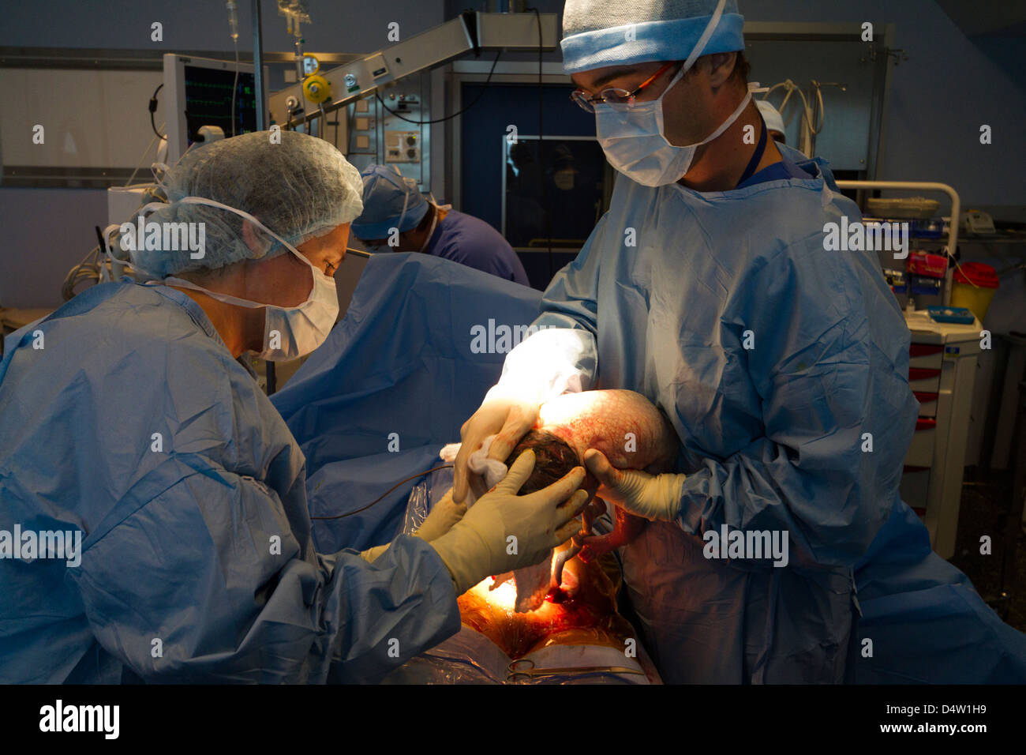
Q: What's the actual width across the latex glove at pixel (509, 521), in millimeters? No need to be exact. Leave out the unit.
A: 93
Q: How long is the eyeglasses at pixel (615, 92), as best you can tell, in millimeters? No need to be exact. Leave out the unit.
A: 122
